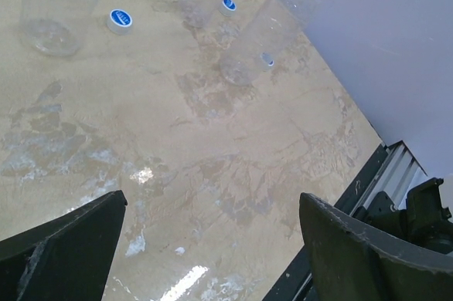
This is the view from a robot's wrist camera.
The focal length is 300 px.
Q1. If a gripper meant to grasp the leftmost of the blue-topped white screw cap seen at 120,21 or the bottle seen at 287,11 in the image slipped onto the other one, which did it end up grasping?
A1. the bottle

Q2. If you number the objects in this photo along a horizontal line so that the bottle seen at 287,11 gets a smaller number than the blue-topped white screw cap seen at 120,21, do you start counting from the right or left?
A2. right

